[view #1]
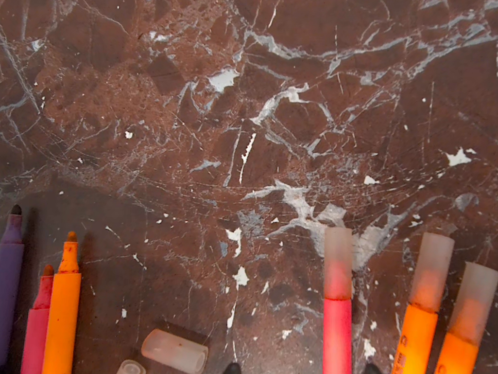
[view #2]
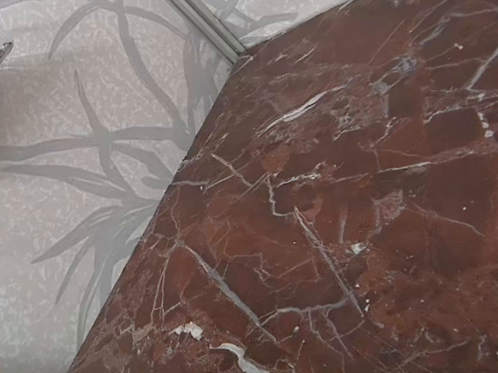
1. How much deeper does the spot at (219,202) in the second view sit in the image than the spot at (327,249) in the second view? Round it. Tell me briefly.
Roughly 0.16 m.
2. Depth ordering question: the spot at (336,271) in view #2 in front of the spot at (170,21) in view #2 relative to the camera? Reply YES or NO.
YES.
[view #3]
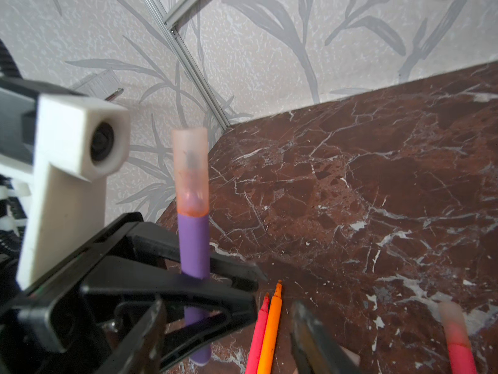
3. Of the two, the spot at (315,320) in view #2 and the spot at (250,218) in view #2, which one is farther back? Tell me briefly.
The spot at (250,218) in view #2, I'd say.
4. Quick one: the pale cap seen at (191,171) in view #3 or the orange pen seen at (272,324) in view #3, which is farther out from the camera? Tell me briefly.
The orange pen, I'd say.
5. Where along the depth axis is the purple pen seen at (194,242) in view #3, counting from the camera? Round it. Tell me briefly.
About 0.10 m.
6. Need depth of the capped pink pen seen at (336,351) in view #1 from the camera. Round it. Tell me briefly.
Roughly 0.16 m.
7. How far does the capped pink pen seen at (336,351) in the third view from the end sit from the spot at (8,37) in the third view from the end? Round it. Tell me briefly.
Approximately 0.35 m.
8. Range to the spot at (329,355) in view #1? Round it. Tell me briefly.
The depth is 0.17 m.
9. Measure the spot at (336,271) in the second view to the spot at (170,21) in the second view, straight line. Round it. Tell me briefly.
It's about 0.57 m.
